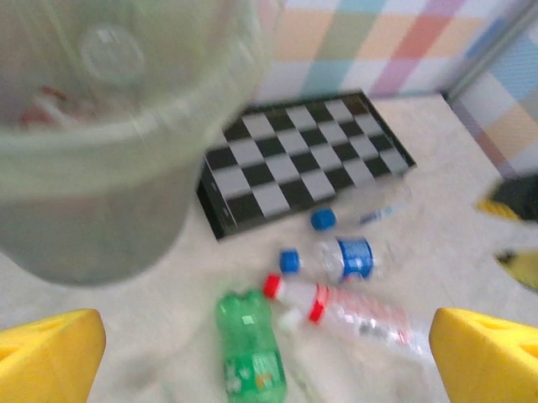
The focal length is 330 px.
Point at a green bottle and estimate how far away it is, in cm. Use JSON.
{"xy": [255, 378], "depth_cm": 31.2}
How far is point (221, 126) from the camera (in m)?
0.204
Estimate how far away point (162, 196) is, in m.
0.257
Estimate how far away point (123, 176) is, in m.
0.174
